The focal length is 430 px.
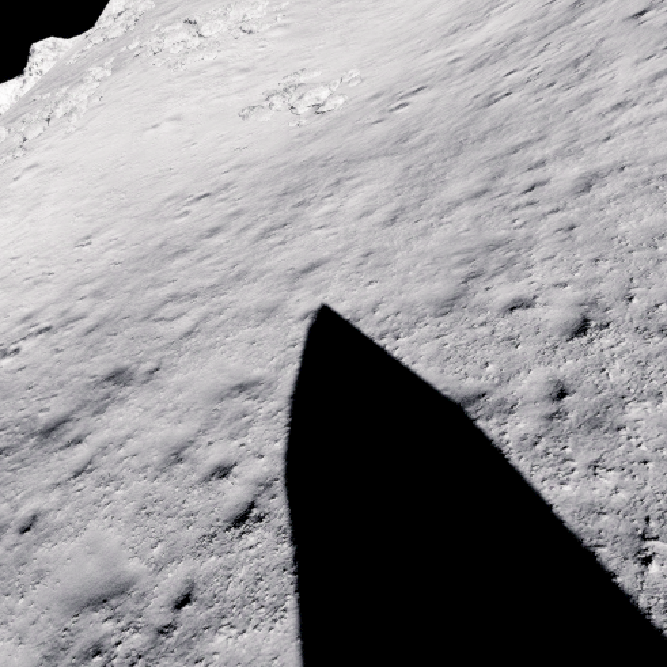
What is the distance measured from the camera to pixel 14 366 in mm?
12620

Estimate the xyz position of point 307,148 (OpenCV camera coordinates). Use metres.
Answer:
(-1.07, -6.88, 17.00)

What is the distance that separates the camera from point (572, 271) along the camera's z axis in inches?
316

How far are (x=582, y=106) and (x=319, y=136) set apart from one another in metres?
8.79

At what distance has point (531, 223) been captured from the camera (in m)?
9.48

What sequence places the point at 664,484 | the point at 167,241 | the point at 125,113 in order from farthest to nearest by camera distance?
the point at 125,113 → the point at 167,241 → the point at 664,484

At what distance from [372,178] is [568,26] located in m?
8.66

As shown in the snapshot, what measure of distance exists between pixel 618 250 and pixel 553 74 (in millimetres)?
8764

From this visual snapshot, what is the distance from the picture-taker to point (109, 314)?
13040 millimetres

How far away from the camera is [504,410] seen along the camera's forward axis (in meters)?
6.33

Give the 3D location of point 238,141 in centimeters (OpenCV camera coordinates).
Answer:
(-424, -825, 1937)

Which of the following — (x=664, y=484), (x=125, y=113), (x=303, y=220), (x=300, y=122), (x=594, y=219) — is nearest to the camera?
(x=664, y=484)

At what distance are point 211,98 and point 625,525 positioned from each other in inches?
974

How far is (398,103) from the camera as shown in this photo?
56.1 feet

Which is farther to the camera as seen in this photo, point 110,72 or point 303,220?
point 110,72

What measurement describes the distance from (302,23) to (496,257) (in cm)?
2364

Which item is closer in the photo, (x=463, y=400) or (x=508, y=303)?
(x=463, y=400)

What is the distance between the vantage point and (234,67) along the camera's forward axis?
2444cm

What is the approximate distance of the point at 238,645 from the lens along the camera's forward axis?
15.7ft

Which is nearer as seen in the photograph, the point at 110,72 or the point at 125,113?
the point at 125,113

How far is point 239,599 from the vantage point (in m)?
5.25

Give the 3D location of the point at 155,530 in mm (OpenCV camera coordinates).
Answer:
(-2852, 3151, 6466)

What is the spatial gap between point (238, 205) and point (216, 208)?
3.20ft
